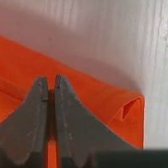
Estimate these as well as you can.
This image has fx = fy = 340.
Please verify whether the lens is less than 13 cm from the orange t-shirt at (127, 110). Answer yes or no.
no
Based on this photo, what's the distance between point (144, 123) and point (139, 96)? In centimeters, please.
2.3
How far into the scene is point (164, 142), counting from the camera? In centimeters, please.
24.9
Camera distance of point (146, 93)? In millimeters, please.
239
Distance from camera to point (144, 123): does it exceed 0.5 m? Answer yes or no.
no
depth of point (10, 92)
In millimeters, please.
213
